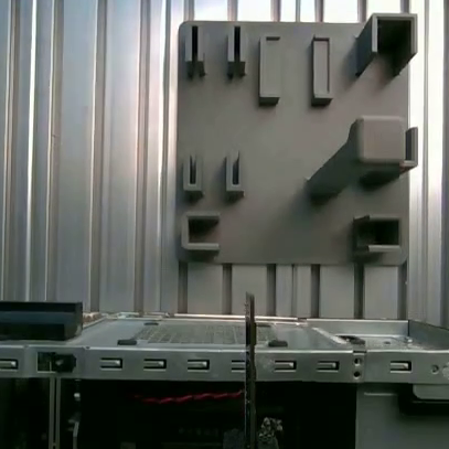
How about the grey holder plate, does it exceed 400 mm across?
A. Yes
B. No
B
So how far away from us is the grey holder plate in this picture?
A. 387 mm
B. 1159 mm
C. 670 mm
A
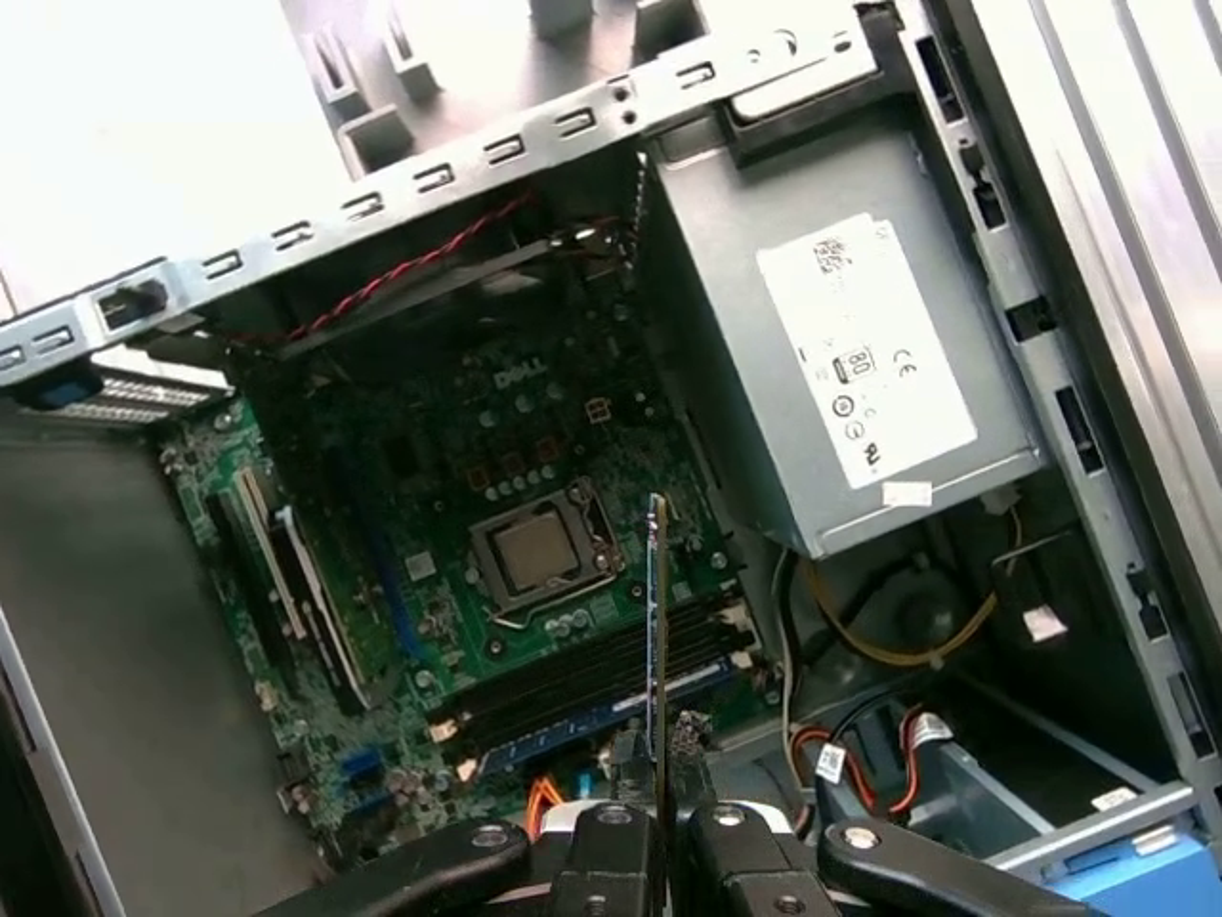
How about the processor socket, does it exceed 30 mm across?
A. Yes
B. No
A
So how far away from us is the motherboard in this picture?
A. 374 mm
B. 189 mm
A
